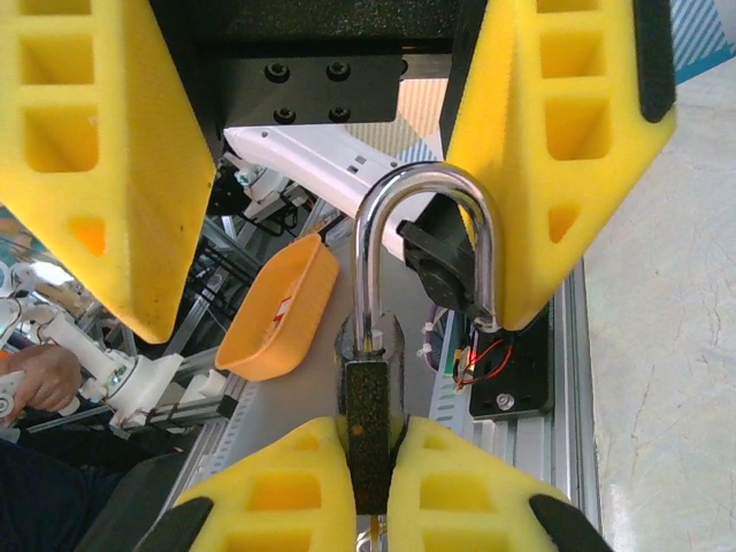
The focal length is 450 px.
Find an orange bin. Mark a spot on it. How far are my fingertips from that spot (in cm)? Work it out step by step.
Where the fingertips would meet: pixel (369, 447), depth: about 9.3 cm
Orange bin: pixel (267, 357), depth: about 60.9 cm
Forward = object depth - fingertip depth = 60.9 - 9.3 = 51.6 cm
Right of the fingertips: about -13.0 cm
Down from the fingertips: about 7.2 cm
Straight-line distance = sqrt(forward^2 + right^2 + down^2) = sqrt(51.6^2 + (-13.0)^2 + 7.2^2) = 53.7 cm
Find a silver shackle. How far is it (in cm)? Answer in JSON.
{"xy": [443, 178], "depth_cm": 7.5}
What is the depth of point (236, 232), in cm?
369.5
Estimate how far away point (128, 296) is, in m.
0.064
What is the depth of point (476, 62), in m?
0.094
